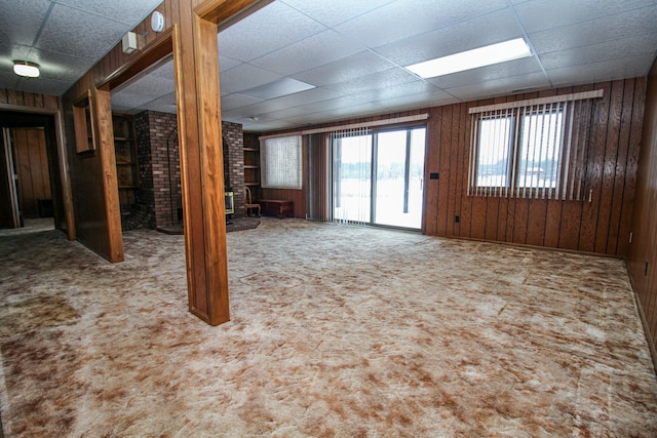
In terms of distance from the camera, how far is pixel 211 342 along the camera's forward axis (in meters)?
2.12

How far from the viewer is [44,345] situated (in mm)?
2082

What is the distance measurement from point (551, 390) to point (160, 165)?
22.3 feet

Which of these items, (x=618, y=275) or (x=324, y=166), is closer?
(x=618, y=275)

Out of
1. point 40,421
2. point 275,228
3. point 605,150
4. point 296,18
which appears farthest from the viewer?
point 275,228

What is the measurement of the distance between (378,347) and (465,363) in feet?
1.73

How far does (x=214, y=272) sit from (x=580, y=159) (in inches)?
194

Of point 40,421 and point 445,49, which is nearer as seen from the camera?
point 40,421

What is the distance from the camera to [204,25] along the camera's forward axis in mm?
2109

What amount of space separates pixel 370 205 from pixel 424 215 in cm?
132

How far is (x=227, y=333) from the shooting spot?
7.31 feet

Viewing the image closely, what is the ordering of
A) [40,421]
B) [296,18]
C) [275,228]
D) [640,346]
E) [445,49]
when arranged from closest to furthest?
[40,421], [640,346], [296,18], [445,49], [275,228]

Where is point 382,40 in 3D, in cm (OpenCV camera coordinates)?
(51, -169, 296)

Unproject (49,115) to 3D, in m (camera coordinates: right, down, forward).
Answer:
(-4.68, -1.74, 5.25)

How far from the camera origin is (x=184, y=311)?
2.59 m

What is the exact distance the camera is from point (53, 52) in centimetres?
331

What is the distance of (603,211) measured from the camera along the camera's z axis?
4262 millimetres

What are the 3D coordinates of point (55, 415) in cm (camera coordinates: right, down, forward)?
(-128, 93, 147)

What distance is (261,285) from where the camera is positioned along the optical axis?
322 centimetres

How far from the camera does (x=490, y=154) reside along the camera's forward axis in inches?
202

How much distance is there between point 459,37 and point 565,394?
290cm

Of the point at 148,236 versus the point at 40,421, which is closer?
the point at 40,421

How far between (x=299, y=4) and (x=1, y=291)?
3826 mm
